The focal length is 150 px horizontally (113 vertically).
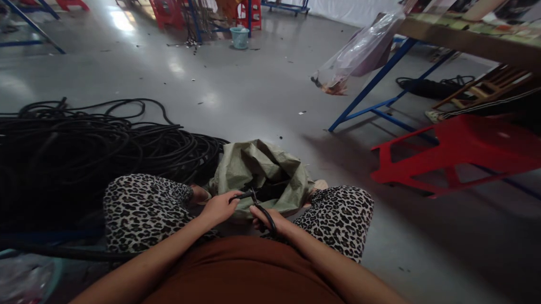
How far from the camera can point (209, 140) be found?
0.949 meters

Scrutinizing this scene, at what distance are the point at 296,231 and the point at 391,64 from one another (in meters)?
0.991

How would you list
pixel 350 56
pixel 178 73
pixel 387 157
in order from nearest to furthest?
1. pixel 350 56
2. pixel 387 157
3. pixel 178 73

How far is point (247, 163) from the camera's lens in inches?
31.17

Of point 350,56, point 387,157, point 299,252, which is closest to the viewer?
point 299,252

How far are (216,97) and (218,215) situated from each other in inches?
56.65

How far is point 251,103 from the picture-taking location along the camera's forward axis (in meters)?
1.380

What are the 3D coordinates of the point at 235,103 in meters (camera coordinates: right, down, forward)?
(-0.325, -0.593, 1.362)

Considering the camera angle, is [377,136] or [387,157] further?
[377,136]

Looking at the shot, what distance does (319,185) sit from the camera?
0.876m

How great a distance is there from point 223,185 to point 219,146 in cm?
44.0

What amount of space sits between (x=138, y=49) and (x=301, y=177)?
273.5cm

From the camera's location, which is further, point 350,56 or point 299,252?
point 350,56

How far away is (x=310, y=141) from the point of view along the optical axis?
1.146 metres

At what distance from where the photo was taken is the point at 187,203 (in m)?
0.530

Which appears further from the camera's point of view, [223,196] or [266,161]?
[266,161]

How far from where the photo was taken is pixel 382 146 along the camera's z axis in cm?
106.8

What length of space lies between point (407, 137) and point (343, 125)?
0.410 m

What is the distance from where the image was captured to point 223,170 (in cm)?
59.9

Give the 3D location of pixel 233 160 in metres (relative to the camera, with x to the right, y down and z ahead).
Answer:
(-0.179, 0.051, 0.719)

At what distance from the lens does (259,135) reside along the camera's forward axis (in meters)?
1.126

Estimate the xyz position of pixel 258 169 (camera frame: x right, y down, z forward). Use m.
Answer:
(-0.062, 0.117, 0.761)

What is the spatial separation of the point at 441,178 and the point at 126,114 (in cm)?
219.2
